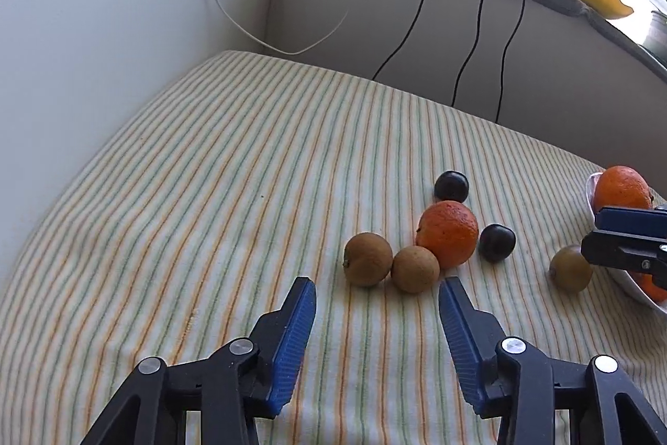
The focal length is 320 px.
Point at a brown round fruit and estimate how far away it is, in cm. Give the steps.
Pixel: (367, 254)
Endpoints: (368, 232), (368, 286)
Size in the image = 286 - 232 = 54 px
Physical size: about 2.7 cm
Depth = focal length * physical size / size in the image = 320 * 2.7 / 54 = 16.0 cm
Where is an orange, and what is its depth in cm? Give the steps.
Pixel: (449, 230)
Endpoints: (425, 210), (471, 255)
Size in the image = sqrt((471 - 425)^2 + (255 - 210)^2) = 64 px
Physical size: about 3.5 cm
Depth = focal length * physical size / size in the image = 320 * 3.5 / 64 = 17.5 cm
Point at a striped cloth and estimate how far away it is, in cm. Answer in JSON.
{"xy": [240, 183], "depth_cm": 18.6}
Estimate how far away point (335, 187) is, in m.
0.204
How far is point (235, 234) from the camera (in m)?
0.160
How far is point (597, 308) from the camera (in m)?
0.190
